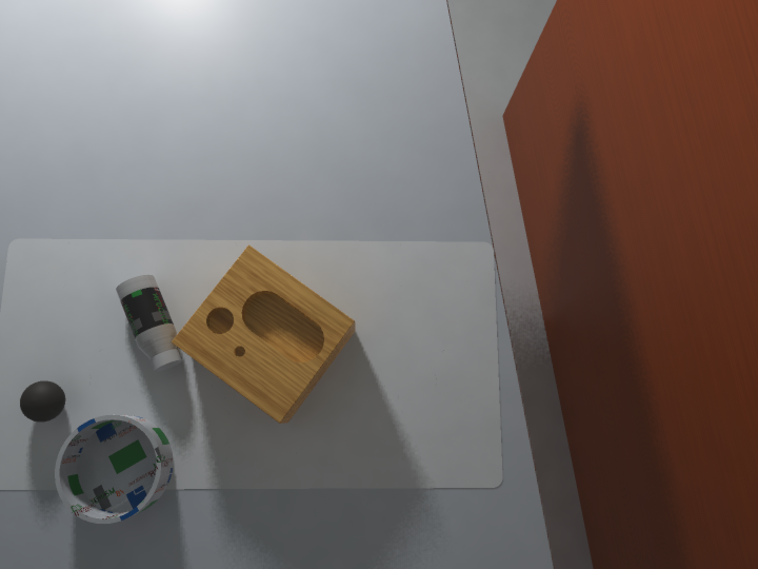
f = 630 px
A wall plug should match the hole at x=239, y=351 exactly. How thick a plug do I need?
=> 0.4 in
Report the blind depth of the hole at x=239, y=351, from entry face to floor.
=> 0.3 in
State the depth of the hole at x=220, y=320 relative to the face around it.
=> 0.5 in
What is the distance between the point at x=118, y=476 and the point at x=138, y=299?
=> 7.4 in
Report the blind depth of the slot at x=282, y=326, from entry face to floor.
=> 0.7 in
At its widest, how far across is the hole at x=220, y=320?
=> 1.1 in
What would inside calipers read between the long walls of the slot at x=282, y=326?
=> 1.8 in
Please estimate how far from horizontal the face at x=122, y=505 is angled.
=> 1°
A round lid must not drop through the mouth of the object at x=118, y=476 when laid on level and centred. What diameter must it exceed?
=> 3.8 in
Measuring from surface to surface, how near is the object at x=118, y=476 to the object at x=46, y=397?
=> 1.3 in
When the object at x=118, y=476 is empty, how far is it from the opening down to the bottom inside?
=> 1.6 in
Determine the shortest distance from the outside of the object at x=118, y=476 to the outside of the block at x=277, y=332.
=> 3.3 in
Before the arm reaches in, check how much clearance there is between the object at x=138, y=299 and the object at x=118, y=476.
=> 2.0 in
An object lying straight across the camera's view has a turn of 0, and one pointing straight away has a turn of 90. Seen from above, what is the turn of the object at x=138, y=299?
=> 65°
